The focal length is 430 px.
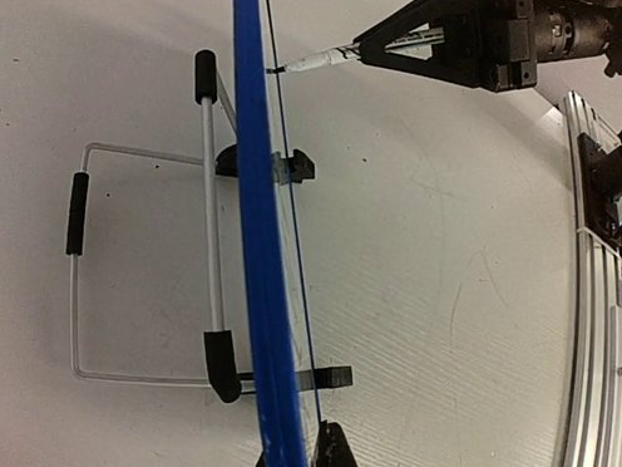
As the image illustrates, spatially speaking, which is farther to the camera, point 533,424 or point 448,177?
point 448,177

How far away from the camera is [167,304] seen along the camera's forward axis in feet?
0.848

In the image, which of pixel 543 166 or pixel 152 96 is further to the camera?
pixel 543 166

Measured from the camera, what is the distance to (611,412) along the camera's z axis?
0.349 meters

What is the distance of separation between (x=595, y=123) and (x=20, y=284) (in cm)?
81.8

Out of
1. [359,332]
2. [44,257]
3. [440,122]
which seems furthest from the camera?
[440,122]

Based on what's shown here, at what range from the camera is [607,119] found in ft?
2.073

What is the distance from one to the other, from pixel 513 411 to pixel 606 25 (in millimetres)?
323

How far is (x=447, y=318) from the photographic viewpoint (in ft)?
1.104

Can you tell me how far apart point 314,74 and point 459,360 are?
29.7cm

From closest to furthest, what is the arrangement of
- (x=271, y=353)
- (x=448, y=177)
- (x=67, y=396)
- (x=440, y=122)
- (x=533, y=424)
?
1. (x=271, y=353)
2. (x=67, y=396)
3. (x=533, y=424)
4. (x=448, y=177)
5. (x=440, y=122)

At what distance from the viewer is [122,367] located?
0.231 metres

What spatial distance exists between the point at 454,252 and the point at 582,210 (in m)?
0.253

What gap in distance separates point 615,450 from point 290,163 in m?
0.435

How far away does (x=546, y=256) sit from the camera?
0.424 meters

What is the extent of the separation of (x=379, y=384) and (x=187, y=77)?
0.293m

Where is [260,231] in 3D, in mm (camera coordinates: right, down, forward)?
(-7, 0, 62)

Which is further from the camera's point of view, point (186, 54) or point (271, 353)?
point (186, 54)

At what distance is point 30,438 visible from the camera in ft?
0.623

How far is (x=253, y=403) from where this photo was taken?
0.252 meters

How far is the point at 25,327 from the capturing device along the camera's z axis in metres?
0.215

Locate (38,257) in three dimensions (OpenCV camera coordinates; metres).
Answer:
(-0.174, 0.017, 0.235)

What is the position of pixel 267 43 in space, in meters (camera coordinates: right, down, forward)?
(-0.044, -0.191, 0.399)
